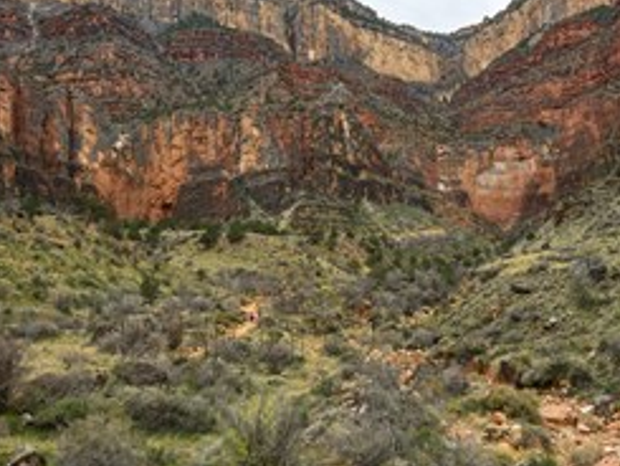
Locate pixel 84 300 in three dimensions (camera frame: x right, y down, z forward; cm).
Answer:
(-792, 235, 2586)

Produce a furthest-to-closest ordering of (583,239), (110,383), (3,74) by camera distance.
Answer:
(3,74)
(583,239)
(110,383)

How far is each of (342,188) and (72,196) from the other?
24.8m

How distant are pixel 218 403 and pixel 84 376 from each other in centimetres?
283

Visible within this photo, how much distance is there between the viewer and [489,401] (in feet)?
47.9

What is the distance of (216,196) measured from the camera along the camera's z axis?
2710 inches

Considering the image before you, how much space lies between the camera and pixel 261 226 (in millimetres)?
51960

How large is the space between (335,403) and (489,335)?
9566 millimetres

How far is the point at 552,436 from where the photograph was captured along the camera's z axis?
41.5 feet

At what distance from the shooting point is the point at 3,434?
1107 centimetres

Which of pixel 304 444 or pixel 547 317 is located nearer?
pixel 304 444

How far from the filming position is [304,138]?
238ft

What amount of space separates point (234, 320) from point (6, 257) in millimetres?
8645

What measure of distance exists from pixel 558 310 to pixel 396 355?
547 centimetres

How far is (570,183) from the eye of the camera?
72.4 m

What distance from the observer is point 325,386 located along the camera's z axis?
15.2 m

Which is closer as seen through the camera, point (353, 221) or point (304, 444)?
point (304, 444)

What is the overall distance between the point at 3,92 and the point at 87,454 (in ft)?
204

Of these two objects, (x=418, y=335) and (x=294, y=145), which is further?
(x=294, y=145)

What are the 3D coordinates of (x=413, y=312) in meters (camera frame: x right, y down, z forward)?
(5.04, 3.74, 32.96)

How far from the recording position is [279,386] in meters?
16.0

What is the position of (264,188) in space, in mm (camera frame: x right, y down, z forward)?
(-4104, -4345, 67509)

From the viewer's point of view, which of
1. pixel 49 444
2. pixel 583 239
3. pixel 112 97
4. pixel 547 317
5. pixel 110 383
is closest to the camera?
pixel 49 444
